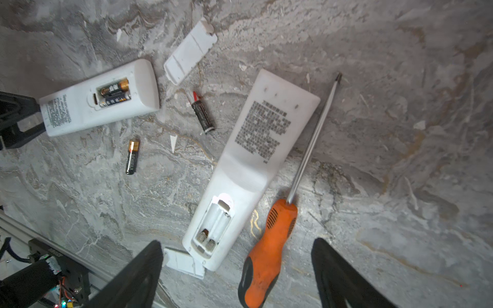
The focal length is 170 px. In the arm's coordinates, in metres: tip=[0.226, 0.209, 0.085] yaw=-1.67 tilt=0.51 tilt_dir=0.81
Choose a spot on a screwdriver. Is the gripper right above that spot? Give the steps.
Screwdriver: pixel (268, 248)
Spot straight below the gripper: (261, 202)
Offset right in the picture ≈ 0.009 m
Offset up in the picture ≈ -0.032 m
Picture right, in the arm's axes = (cos(yaw), sin(yaw)) = (cos(-1.67), sin(-1.67)) = (-0.099, -0.995)
Picture up, in the arm's axes = (-sin(yaw), cos(yaw)) = (0.995, -0.099)
Move = offset right * picture right + offset up * picture up = 0.009 * (-0.099, -0.995) + (-0.032) * (0.995, -0.099) = (-0.033, -0.006) m
Goal = tip + move = (0.226, 0.209) + (-0.033, -0.006) = (0.193, 0.203) m
Distance to move = sqrt((-0.033)^2 + (-0.006)^2) = 0.034 m
Lined up (within 0.02 m)? 0.034 >= 0.02, so no
